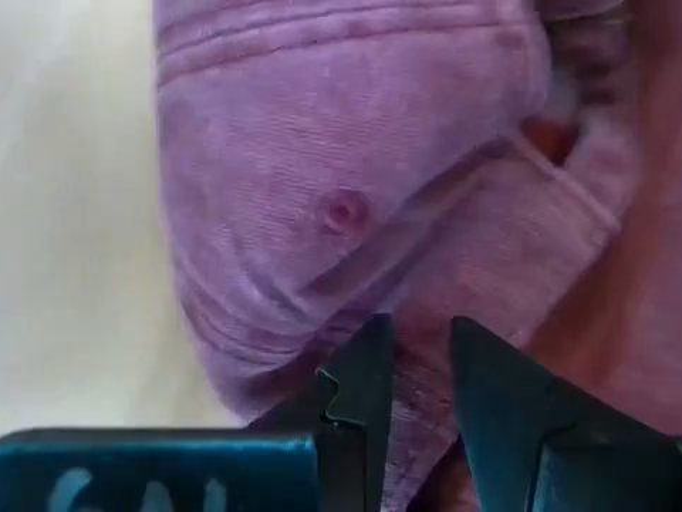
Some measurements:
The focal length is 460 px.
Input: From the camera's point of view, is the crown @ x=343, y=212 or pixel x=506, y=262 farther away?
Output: pixel x=506, y=262
